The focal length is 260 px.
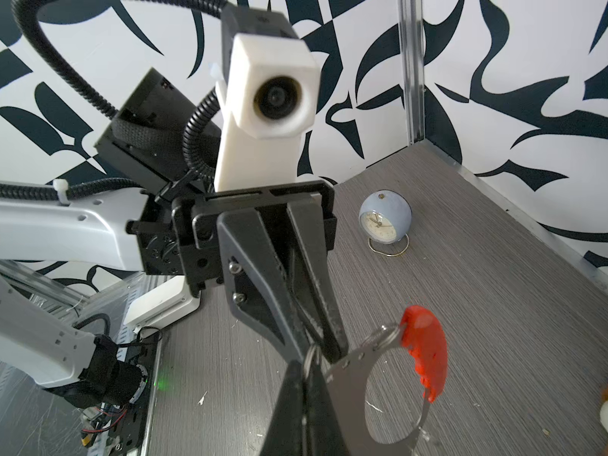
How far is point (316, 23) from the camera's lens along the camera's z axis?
0.483 metres

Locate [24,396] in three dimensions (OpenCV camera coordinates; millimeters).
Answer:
(-651, 370, 608)

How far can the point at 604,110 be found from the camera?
282 millimetres

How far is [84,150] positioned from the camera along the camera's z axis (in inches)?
20.27

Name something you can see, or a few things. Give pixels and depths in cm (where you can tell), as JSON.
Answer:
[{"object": "keyring", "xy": [424, 355]}, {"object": "pale blue round clock", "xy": [384, 215], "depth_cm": 41.6}]

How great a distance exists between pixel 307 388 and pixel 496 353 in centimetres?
36.8

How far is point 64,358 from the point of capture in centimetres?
37.8

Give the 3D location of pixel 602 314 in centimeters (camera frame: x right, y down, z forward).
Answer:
(37.4, 10.2, 30.7)

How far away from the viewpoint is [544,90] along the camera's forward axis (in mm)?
334

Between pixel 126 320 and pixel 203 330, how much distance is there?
17.3 centimetres

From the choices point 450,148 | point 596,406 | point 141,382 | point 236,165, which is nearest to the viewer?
point 236,165

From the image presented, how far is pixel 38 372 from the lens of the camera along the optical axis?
0.372 metres

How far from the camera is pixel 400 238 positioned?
440 mm

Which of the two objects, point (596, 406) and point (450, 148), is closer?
point (596, 406)

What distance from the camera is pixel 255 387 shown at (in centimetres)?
42.1

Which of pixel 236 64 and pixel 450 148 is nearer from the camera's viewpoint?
pixel 236 64

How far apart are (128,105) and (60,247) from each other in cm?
15.2

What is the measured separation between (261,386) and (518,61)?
595mm
